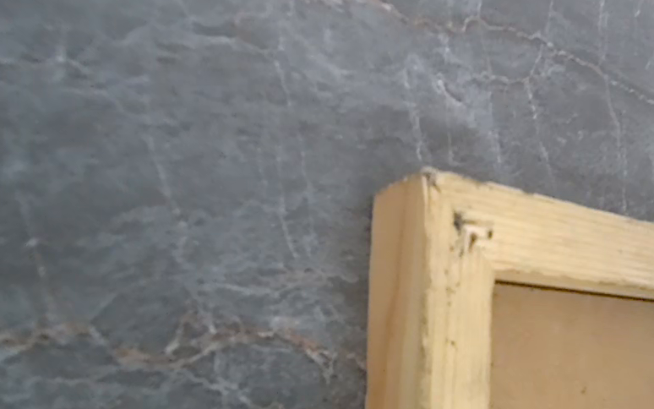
Guess how far the spot at pixel <637, 205> is from the lens.

The camera is 146 mm from the spot at pixel <637, 205>.

Check whether the distance from the camera to the spot at pixel <61, 212> exceeds 50 mm. Reply YES or NO.

YES

Camera distance of the spot at pixel <81, 92>?

It's 96 mm away.

Is the camera more than 260 mm away from the spot at pixel <319, 328>? Reply YES or NO.

NO

Please report the distance between the lens and the spot at pixel <172, 7>.

It's about 104 mm away.

